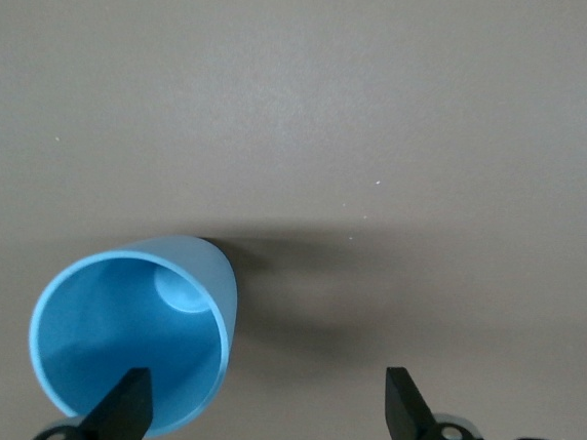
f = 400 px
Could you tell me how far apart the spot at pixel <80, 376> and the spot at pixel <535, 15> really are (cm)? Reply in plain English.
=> From the spot at pixel <80, 376> to the spot at pixel <535, 15> it is 31 cm.
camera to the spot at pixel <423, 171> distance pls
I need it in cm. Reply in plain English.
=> The spot at pixel <423, 171> appears at a camera distance of 25 cm.
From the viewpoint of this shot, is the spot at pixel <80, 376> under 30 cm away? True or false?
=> True.
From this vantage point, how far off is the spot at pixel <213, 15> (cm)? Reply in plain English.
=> The camera sees the spot at pixel <213, 15> at a depth of 23 cm.
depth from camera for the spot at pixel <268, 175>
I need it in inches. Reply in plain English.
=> Looking through the camera, the spot at pixel <268, 175> is about 10 in away.
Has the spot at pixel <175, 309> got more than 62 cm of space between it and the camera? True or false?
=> False.
